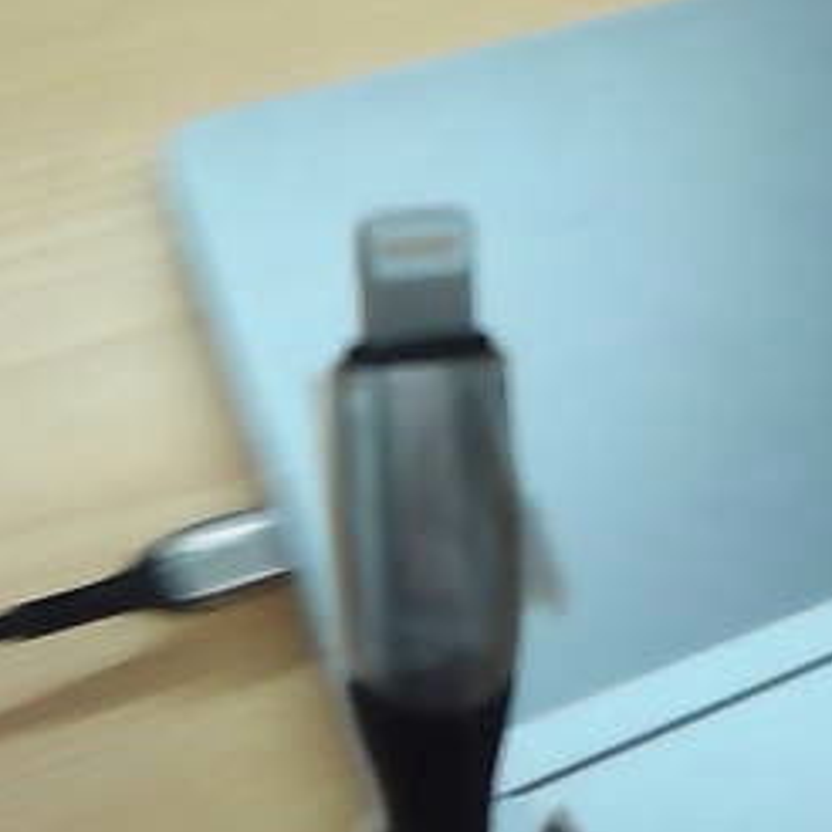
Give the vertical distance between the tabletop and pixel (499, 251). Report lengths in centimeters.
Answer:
About 2.1 cm
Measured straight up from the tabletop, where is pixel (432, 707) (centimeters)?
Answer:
About 15.2 cm
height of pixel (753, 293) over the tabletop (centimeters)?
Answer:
About 2.0 cm
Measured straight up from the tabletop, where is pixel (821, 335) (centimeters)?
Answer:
About 2.0 cm
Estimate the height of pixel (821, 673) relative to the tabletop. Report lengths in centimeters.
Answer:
About 1.9 cm
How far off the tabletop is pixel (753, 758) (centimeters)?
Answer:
About 2.0 cm
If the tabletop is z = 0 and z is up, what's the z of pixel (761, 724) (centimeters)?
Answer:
About 1.9 cm
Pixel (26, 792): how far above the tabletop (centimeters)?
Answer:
About 0.0 cm
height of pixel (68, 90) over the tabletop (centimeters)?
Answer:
About 0.0 cm
